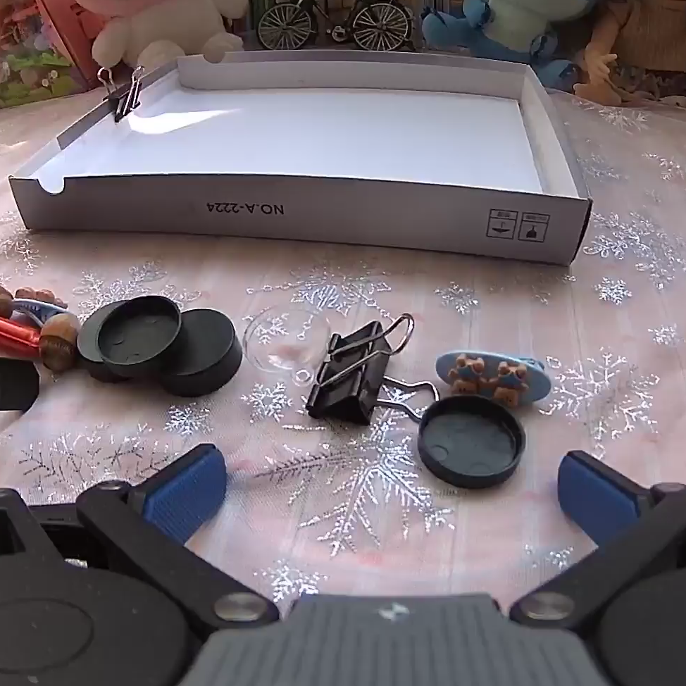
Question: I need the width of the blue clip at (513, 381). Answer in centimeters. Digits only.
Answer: 1.5

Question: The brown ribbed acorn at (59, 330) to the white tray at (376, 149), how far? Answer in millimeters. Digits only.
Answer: 211

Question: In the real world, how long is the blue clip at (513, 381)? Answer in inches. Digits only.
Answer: 1.6

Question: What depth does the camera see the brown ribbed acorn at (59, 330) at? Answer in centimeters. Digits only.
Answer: 17.2

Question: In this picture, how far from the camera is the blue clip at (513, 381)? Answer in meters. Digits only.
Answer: 0.169

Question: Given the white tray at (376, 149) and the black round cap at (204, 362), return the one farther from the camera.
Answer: white tray

